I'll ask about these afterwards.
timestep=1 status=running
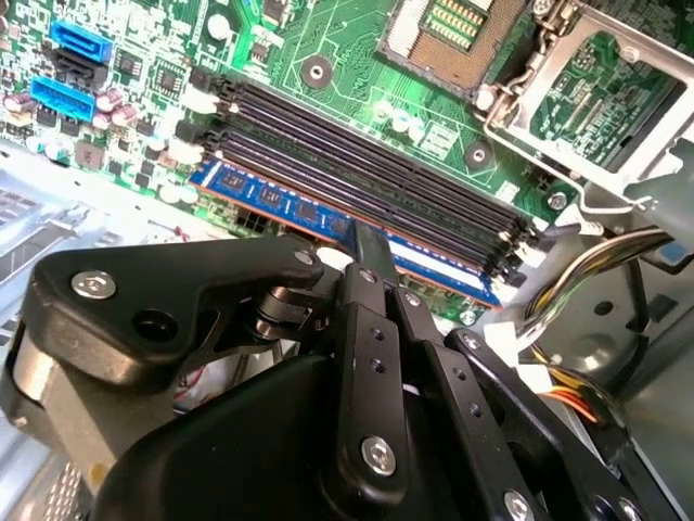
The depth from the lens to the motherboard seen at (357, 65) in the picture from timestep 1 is 16.5 cm.
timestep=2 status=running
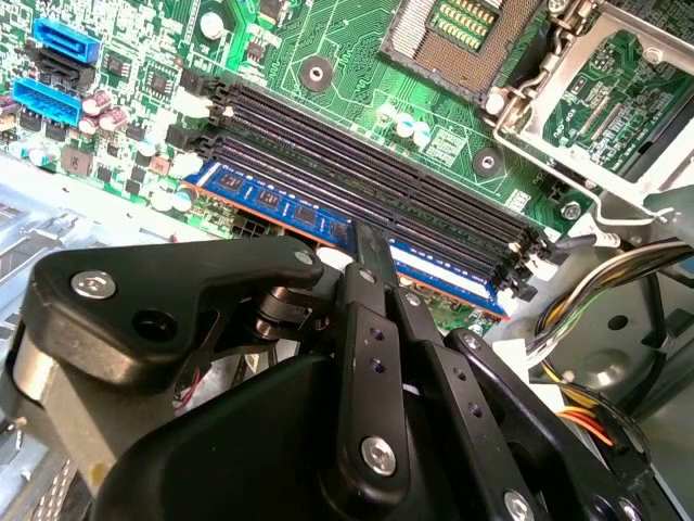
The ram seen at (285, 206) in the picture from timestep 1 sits 16.6 cm from the camera.
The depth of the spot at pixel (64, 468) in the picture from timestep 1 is 12.9 cm.
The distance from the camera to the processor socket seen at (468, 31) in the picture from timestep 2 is 14.8 cm.
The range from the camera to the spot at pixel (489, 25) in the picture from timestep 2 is 14.7 cm.
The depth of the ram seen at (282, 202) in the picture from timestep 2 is 16.7 cm.
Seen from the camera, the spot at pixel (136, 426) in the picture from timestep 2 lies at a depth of 6.2 cm.
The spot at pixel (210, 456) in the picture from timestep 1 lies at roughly 5.8 cm from the camera.
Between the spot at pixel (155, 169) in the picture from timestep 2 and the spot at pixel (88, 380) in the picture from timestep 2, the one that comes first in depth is the spot at pixel (88, 380) in the picture from timestep 2.
